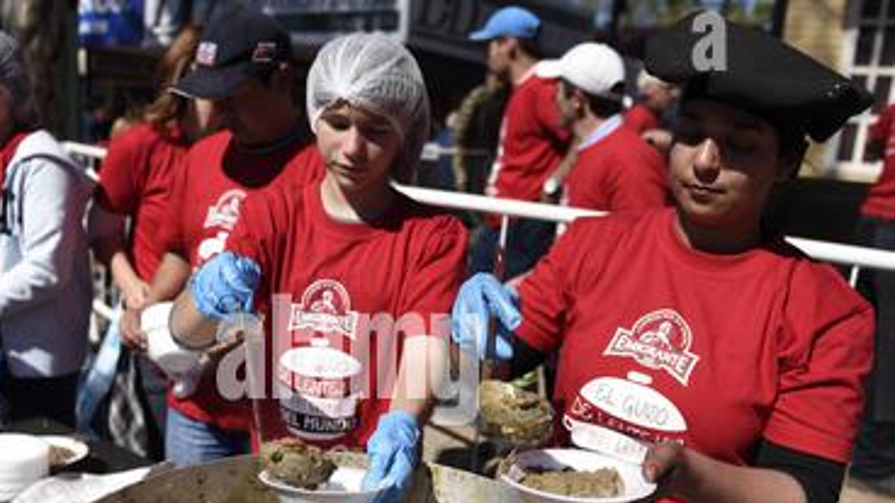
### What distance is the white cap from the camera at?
I'd estimate 3.8 meters.

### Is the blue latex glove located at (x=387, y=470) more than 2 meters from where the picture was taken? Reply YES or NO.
NO.

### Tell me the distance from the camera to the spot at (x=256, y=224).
2.1 meters.

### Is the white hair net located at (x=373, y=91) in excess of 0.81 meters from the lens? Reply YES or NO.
YES.

